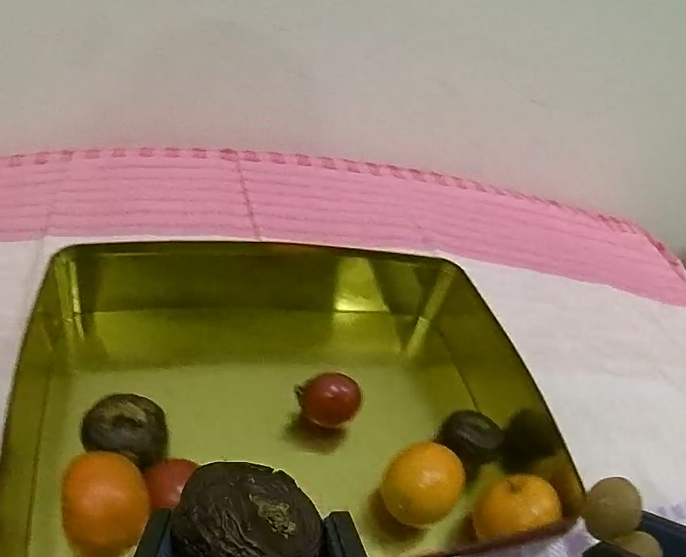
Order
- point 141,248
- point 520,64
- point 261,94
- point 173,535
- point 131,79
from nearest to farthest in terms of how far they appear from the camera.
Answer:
point 173,535 → point 141,248 → point 131,79 → point 261,94 → point 520,64

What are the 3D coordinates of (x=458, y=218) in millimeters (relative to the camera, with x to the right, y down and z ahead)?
(115, -63, 481)

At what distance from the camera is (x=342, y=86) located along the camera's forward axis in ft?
1.544

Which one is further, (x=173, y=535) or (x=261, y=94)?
(x=261, y=94)

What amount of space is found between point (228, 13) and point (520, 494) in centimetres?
43.0

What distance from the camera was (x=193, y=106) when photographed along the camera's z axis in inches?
17.27

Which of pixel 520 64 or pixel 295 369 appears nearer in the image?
pixel 295 369

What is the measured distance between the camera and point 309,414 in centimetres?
22.5

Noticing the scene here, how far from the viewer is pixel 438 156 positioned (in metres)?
0.543

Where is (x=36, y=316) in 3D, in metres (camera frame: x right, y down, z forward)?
(-0.135, 0.011, 0.189)

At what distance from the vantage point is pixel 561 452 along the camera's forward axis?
0.205 m

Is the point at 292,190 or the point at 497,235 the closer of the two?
the point at 292,190

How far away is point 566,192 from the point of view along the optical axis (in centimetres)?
61.7

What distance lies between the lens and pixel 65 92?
388mm

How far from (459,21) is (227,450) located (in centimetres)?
46.6

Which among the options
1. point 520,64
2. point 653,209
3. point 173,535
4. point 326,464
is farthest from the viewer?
point 653,209

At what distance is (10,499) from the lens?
0.426ft

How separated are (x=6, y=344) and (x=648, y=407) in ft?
1.500

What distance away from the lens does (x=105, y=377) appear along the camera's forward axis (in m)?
0.225

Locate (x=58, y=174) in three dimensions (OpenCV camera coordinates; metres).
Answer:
(-0.242, -0.105, 0.380)

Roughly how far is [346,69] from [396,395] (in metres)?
0.335

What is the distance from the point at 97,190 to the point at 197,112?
0.130 meters

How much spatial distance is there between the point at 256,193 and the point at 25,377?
28.0cm
